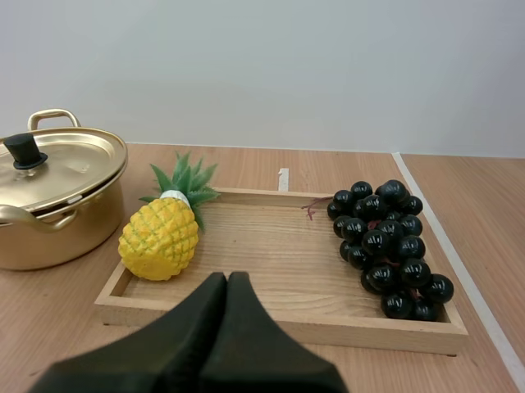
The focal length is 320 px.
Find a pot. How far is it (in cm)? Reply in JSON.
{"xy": [61, 191], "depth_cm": 26.1}
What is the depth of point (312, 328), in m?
0.220
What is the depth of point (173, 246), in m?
0.237
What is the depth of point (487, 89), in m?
0.409
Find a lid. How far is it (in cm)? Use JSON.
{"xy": [47, 172], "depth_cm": 28.1}
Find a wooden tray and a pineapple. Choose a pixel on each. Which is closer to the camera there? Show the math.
Wooden tray: at (259, 233), depth: about 31.4 cm
Pineapple: at (157, 241), depth: about 23.0 cm
Compare the depths: 23.0 < 31.4
Answer: pineapple
